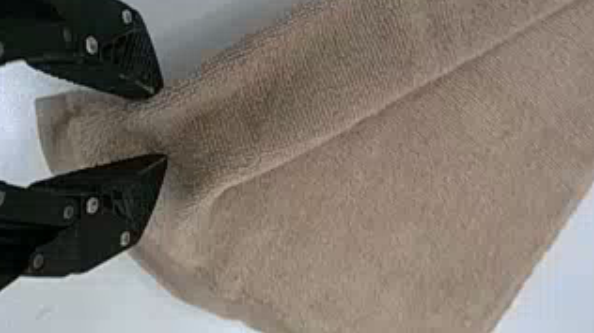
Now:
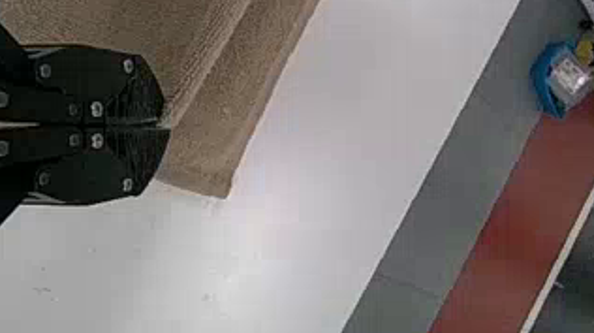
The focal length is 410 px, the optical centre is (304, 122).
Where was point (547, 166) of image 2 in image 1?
out of view
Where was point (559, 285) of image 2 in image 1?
out of view
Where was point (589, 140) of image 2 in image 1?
out of view
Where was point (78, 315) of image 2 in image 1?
out of view
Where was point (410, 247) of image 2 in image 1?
out of view
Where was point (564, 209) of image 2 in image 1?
out of view
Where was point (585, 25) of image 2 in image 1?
out of view
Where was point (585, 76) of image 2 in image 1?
out of view
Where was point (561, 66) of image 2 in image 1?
out of view
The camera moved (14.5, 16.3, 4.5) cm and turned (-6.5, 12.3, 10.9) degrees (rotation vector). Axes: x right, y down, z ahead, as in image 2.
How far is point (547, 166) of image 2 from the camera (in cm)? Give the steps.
Match in image 1: out of view, so can't triangulate
Estimated depth ≈ 209.7 cm
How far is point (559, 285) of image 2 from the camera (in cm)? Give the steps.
Match in image 1: out of view, so can't triangulate
Estimated depth ≈ 246.2 cm
